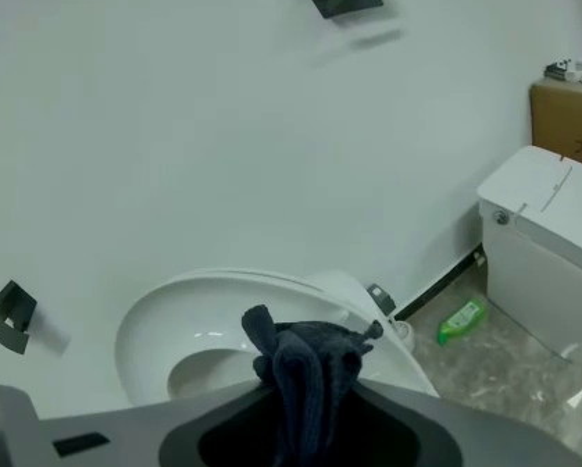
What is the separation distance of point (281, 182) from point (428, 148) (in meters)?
0.42

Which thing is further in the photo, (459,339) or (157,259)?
(459,339)

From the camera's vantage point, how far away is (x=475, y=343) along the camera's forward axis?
0.53 meters

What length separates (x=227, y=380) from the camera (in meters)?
0.21

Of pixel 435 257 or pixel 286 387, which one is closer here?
pixel 286 387

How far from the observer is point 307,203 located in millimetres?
486

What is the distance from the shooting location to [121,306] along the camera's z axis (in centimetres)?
44.1

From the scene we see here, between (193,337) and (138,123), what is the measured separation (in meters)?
0.40

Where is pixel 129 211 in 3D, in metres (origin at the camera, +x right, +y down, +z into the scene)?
(-0.331, -0.056, 0.389)

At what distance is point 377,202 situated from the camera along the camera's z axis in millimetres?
531

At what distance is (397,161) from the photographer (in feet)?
1.66

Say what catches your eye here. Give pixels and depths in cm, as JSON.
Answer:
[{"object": "dark cloth", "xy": [307, 398], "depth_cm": 7.5}]

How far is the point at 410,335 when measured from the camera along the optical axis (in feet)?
2.14

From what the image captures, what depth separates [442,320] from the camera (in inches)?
26.60

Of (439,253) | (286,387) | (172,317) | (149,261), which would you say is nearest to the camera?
(286,387)

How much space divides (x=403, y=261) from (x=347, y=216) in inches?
11.30

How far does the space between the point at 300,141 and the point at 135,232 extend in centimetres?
39.5

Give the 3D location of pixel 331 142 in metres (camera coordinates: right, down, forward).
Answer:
(0.085, -0.201, 0.450)
